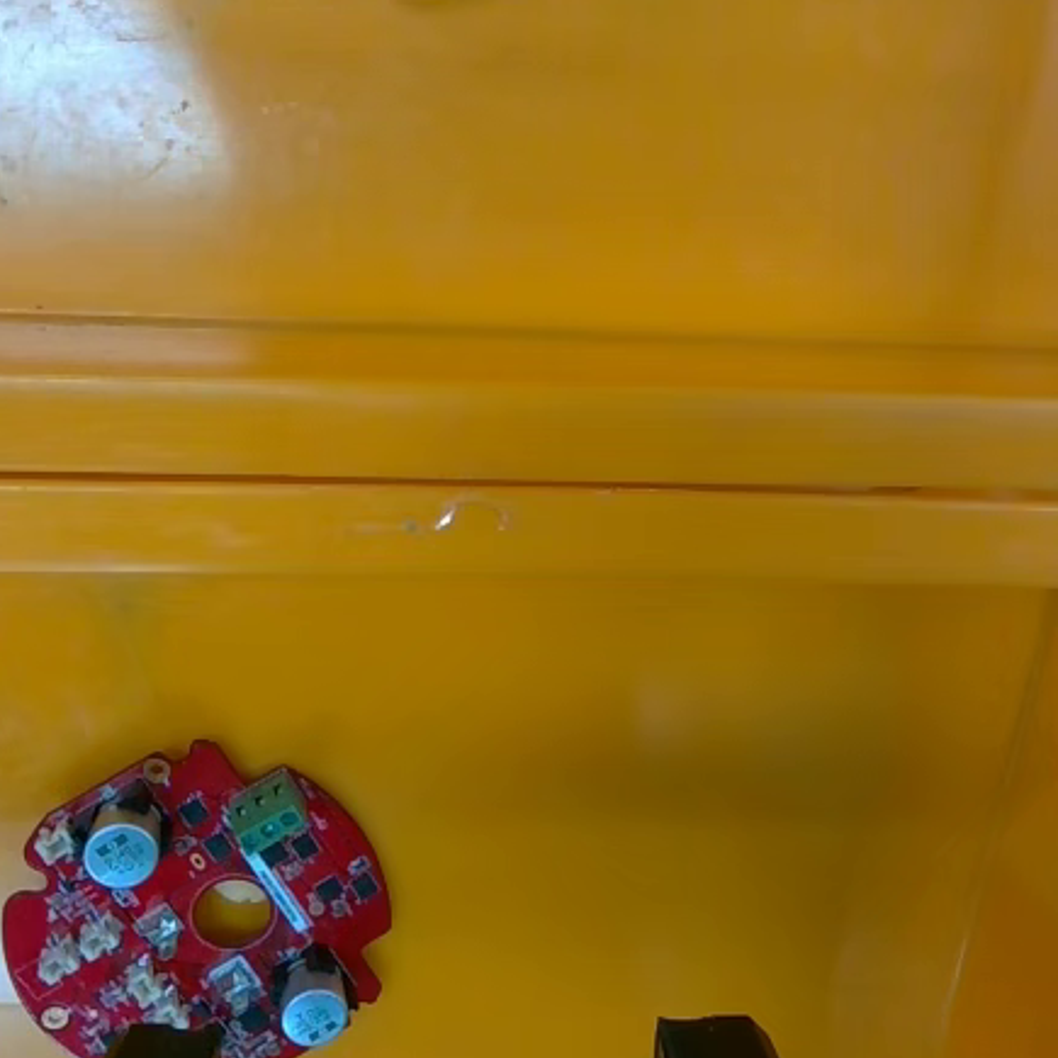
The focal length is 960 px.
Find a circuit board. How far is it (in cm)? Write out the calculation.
Location: (178, 964)
Endpoints: (42, 1029), (350, 817)
Apparent span = sqrt((350 - 42)^2 + (1029 - 817)^2) = 374 px
Actual span ≈ 9.1 cm
Depth = focal length * actual span / apparent span = 960 * 9.1 / 374 = 23.4 cm
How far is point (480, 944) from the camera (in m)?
0.254
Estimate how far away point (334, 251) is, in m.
0.196
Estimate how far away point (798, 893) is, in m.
0.255
